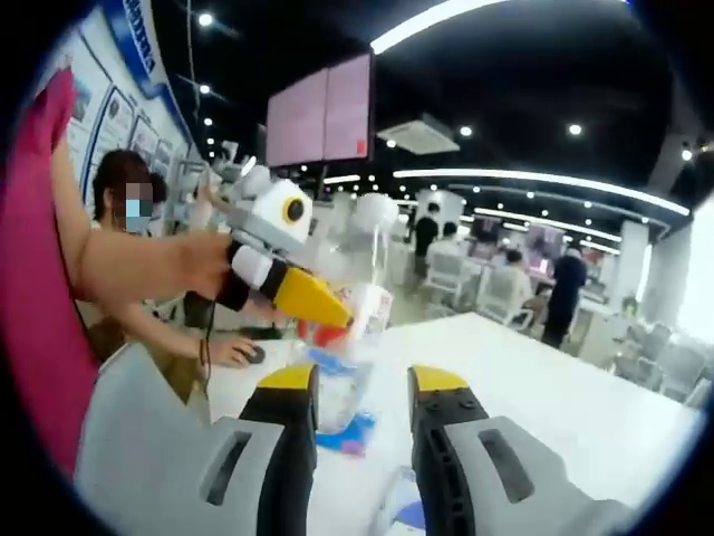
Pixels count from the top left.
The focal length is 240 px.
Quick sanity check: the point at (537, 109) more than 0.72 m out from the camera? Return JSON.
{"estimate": true}
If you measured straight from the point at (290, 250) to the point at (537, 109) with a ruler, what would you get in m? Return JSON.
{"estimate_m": 3.26}
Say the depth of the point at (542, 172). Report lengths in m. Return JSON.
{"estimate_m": 3.11}
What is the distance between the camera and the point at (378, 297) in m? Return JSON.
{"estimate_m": 0.13}
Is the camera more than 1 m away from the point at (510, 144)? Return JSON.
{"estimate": true}
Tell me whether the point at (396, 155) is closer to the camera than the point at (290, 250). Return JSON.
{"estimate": false}
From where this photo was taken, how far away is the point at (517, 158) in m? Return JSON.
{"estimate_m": 3.16}
